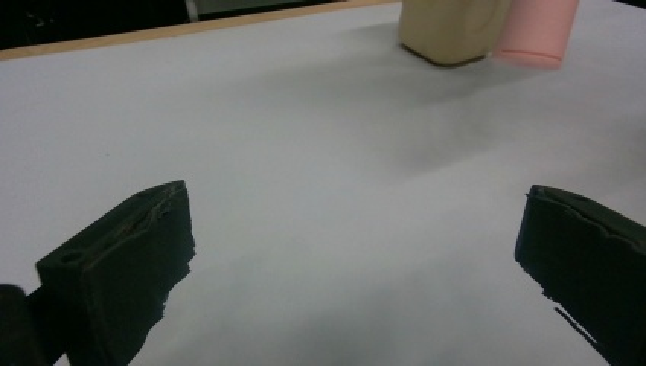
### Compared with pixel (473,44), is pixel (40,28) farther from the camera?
yep

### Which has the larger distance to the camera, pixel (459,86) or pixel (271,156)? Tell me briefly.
Looks like pixel (459,86).

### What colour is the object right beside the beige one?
Pink

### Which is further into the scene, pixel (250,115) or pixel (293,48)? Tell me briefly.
Pixel (293,48) lies farther out.

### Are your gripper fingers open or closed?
Open

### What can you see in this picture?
Two dark gripper fingers are held apart over a white surface, with a beige object and a pink object next to each other near the top edge.

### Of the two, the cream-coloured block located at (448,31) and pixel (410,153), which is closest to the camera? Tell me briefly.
Pixel (410,153) is closer to the camera.

